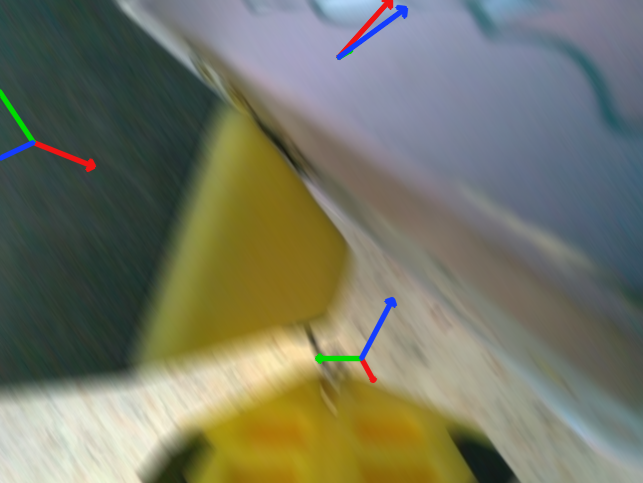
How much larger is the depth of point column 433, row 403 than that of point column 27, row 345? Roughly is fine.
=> 6 cm
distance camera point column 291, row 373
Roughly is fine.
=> 12 cm
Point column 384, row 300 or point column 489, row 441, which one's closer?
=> Point column 489, row 441
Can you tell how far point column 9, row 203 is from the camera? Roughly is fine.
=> 4 cm
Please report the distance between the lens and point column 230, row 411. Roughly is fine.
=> 7 cm
